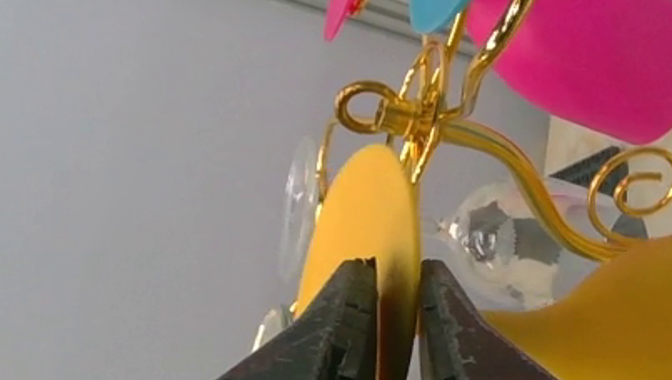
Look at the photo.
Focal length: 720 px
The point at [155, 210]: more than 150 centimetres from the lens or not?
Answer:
no
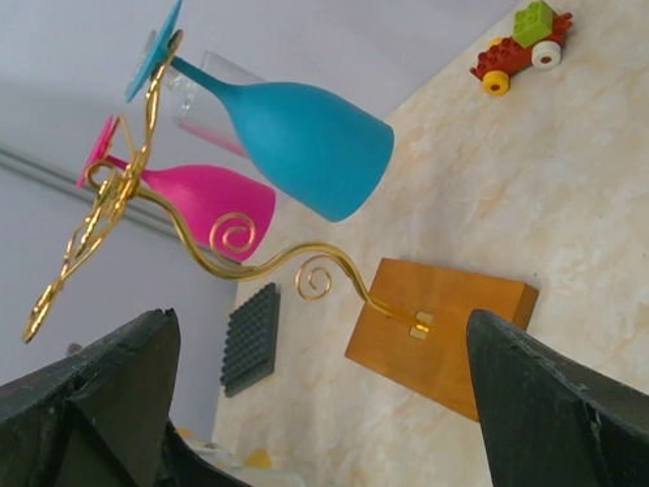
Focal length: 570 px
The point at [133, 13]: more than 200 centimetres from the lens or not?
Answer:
no
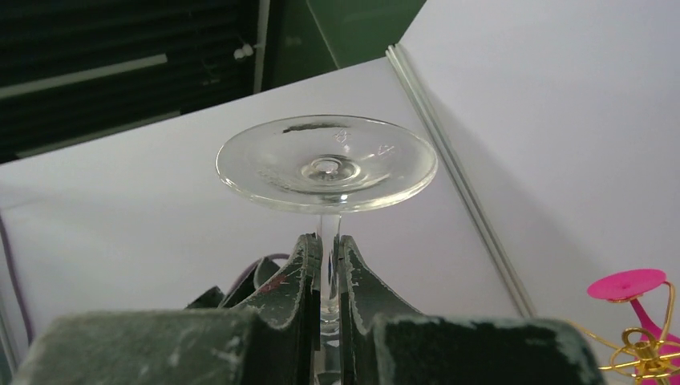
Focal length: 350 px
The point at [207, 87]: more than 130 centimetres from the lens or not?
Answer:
yes
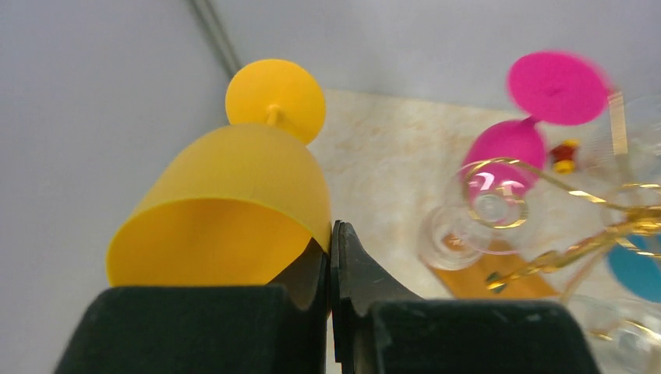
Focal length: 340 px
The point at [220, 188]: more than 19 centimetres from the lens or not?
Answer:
no
